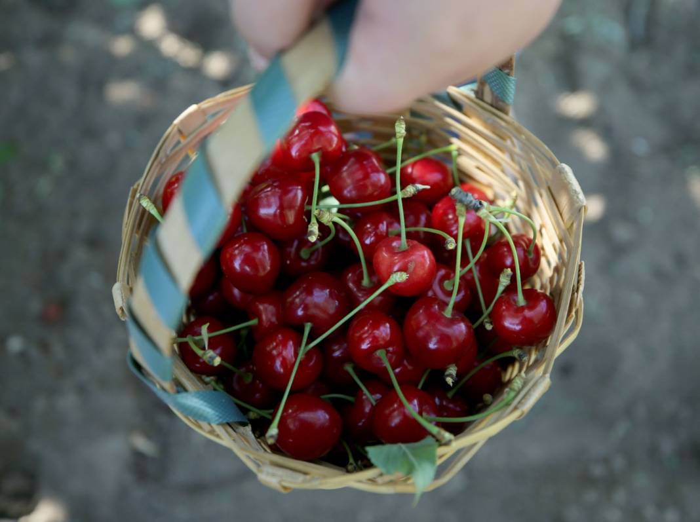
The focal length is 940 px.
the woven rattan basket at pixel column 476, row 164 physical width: 171 mm
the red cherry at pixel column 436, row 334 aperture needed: 24 mm
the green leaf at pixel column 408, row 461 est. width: 22 mm
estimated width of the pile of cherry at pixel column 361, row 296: 128 mm
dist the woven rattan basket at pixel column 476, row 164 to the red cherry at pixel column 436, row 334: 84 mm
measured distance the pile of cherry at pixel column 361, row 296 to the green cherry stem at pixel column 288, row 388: 45 mm
